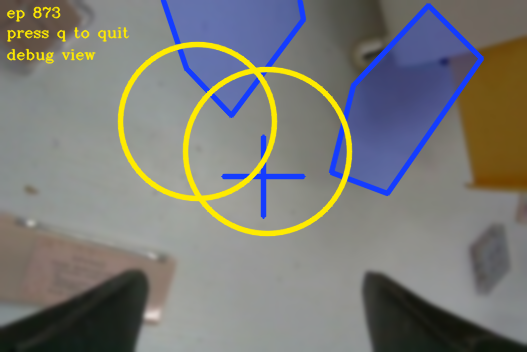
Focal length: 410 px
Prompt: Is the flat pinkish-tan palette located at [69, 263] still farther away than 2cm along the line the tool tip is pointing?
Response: yes

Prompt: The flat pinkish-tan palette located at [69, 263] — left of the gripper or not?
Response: yes

